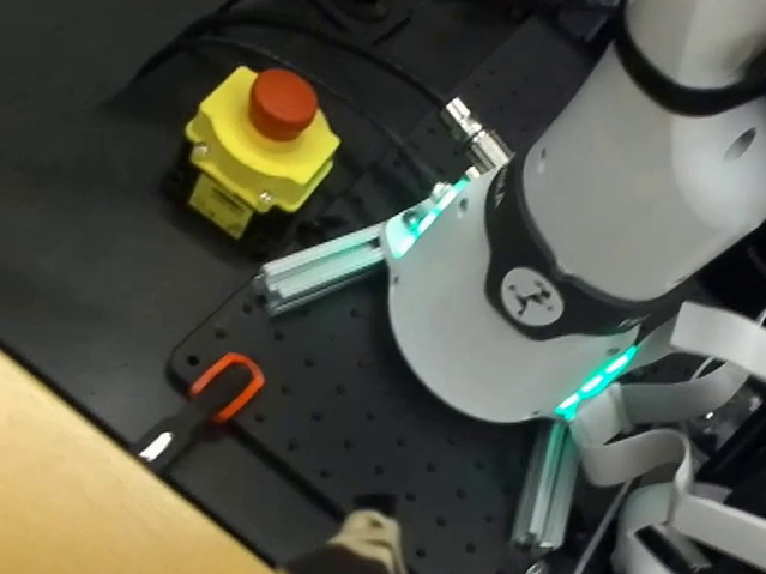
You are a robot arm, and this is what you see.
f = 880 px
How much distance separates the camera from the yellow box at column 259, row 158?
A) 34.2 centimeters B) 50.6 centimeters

B

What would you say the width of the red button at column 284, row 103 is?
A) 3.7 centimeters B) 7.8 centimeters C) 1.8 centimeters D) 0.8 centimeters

A

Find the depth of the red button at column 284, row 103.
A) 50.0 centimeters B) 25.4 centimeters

A

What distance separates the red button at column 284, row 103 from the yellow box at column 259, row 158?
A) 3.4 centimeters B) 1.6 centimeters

A

